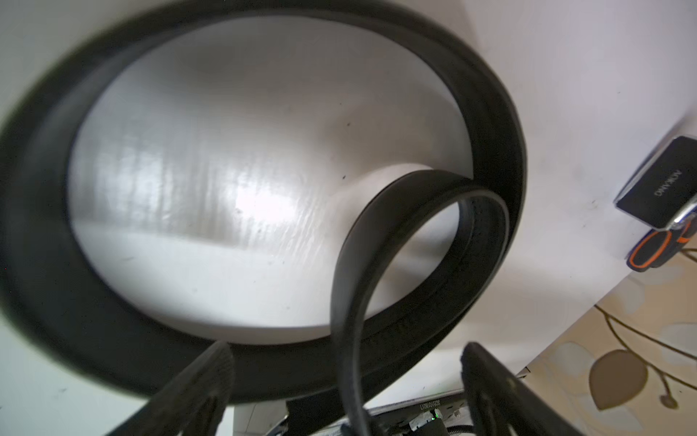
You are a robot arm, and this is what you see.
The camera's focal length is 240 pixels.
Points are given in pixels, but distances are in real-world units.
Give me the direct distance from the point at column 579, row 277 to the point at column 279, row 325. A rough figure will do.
36 cm
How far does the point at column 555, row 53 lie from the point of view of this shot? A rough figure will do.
12 cm
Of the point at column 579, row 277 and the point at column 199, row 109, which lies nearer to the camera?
the point at column 199, row 109
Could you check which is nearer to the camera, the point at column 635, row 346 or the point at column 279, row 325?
the point at column 279, row 325
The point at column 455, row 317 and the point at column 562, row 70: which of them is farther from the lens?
the point at column 455, row 317
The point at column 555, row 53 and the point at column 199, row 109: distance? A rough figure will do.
16 cm
